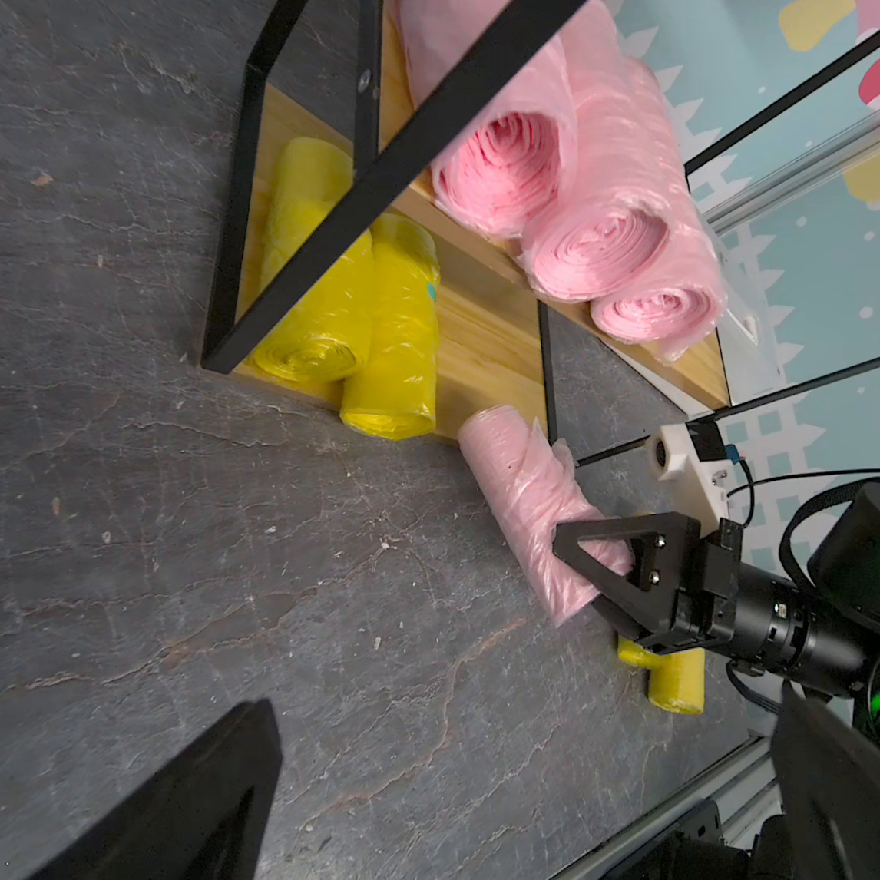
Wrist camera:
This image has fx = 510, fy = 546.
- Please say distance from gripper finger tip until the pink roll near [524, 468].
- 23.2 cm
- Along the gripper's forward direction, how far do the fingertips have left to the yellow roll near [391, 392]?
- 21.8 cm
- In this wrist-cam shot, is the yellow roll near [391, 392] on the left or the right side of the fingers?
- left
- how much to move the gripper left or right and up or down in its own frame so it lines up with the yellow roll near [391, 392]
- 7.3 cm left, then 2.2 cm down
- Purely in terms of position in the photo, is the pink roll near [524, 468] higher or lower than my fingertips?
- higher
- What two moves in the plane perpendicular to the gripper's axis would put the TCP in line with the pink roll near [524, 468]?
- 0.4 cm right, then 7.1 cm down
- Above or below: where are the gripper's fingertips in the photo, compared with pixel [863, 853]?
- above
